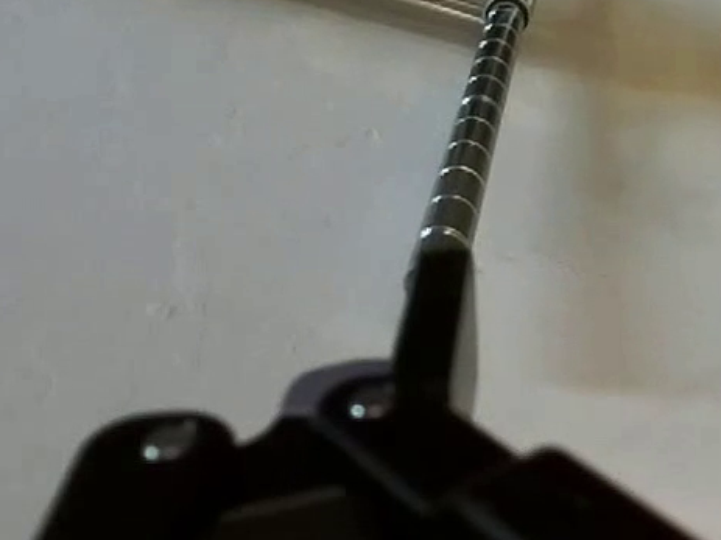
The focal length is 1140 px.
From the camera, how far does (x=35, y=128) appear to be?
54.6cm

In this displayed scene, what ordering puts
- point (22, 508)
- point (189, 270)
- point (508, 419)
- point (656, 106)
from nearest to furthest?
point (22, 508), point (508, 419), point (189, 270), point (656, 106)

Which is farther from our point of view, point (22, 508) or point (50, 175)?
point (50, 175)

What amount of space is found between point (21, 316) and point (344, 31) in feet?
1.04

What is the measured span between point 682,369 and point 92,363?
23.6cm

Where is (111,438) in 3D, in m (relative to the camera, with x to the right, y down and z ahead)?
(-0.023, 0.016, 0.115)

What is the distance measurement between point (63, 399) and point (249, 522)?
314mm

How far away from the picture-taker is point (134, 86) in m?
0.59

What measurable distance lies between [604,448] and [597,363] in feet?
0.17

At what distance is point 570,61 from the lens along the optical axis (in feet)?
2.43

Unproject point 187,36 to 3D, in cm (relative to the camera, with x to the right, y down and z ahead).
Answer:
(-9.2, -12.9, 64.8)

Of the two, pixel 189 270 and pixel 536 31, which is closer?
pixel 189 270

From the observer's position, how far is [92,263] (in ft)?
1.57

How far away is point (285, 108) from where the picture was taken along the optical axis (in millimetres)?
604

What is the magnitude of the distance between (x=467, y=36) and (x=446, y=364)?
0.62 metres

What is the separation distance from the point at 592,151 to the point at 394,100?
0.12m

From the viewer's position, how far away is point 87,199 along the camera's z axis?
50.9 centimetres

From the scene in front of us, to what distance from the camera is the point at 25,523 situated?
1.222 feet

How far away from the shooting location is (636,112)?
2.292ft

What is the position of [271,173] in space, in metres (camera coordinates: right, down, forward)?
(-0.040, -0.046, 0.552)

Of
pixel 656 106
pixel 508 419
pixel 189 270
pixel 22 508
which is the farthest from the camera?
pixel 656 106

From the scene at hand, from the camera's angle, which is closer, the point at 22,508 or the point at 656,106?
the point at 22,508

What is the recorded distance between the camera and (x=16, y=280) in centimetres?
46.2
